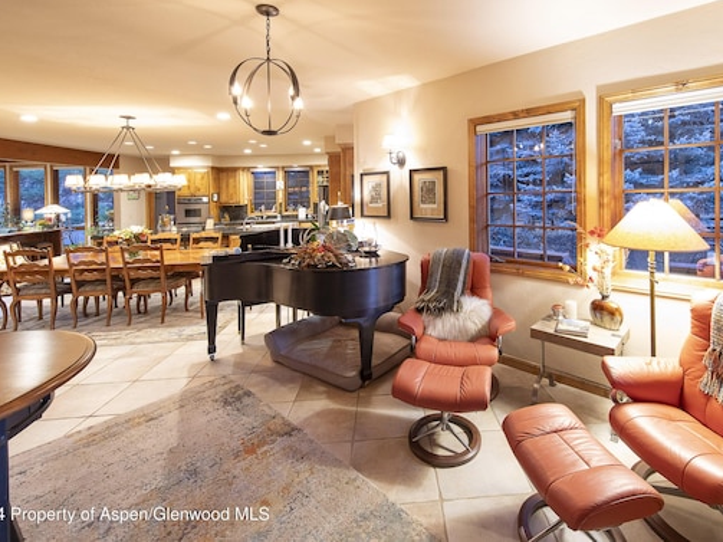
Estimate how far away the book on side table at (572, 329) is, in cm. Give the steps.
Edges: (555, 325), (589, 330)
True size ≈ 23.2 cm
Apparent size = √((589 − 555)² + (330 − 325)²) = 34 px
Focal length ≈ 360 px
Distance from the camera = focal length × true size / apparent size = 360 × 23.2 / 34 = 245.6 cm
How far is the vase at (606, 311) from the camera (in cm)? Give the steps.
Edges: (590, 313), (623, 313)
True size ≈ 22.8 cm
Apparent size = 623 − 590 = 33 px
Distance from the camera = focal length × true size / apparent size = 360 × 22.8 / 33 = 248.7 cm
